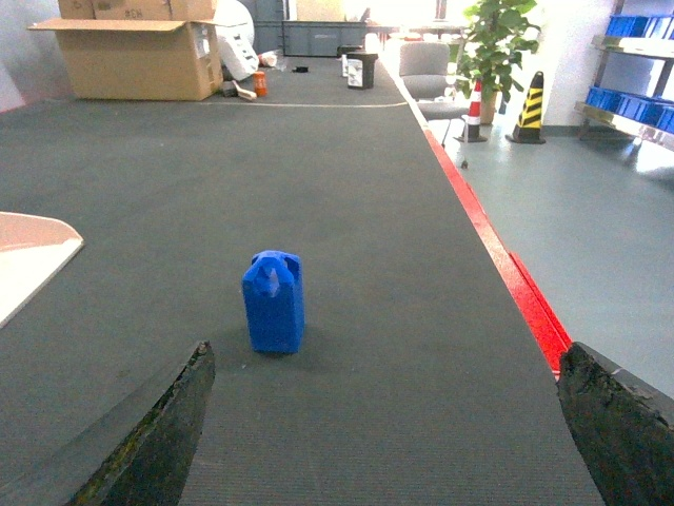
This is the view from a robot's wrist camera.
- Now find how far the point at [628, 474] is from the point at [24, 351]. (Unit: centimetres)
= 48.3
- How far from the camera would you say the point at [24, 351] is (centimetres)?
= 39.9
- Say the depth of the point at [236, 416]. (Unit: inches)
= 13.2
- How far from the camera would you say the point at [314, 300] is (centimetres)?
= 47.0
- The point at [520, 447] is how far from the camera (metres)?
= 0.314
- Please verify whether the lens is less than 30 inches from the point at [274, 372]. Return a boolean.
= true
